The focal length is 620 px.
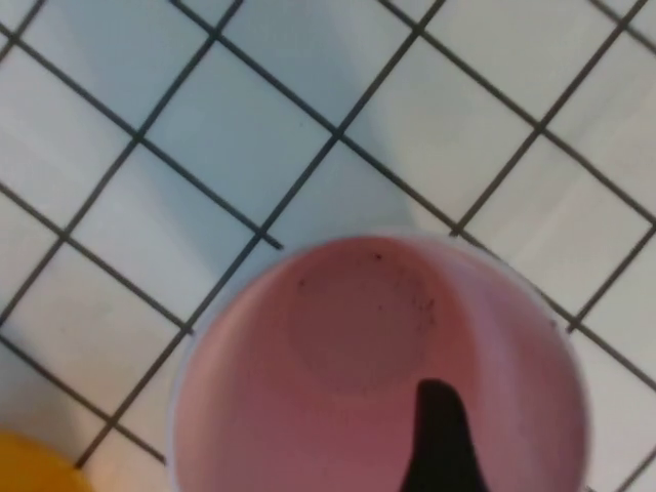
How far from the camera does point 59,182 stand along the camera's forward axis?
9.31 inches

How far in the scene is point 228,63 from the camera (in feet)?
0.740

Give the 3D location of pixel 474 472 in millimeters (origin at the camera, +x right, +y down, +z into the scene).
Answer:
(20, 29, 82)

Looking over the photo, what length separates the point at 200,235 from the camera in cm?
23.7

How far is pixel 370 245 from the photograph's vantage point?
9.05 inches

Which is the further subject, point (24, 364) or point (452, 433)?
point (24, 364)

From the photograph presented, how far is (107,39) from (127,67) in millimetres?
12

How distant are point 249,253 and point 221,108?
0.180 feet

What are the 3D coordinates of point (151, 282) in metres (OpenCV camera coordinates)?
(-0.066, 0.011, 0.242)

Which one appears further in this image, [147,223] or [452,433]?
[147,223]

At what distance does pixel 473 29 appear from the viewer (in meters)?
0.223

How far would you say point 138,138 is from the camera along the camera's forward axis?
23.2 cm

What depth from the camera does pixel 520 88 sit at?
0.739ft

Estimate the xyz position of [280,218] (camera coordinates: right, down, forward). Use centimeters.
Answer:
(-1.5, -1.3, 23.3)

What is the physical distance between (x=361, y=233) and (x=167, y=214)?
0.243ft

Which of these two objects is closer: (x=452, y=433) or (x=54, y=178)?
(x=452, y=433)

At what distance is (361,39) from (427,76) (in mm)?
27

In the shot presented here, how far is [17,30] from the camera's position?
0.748ft

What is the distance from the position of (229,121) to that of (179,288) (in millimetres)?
67

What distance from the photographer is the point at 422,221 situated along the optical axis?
0.765 ft

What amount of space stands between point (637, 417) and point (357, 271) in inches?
4.76
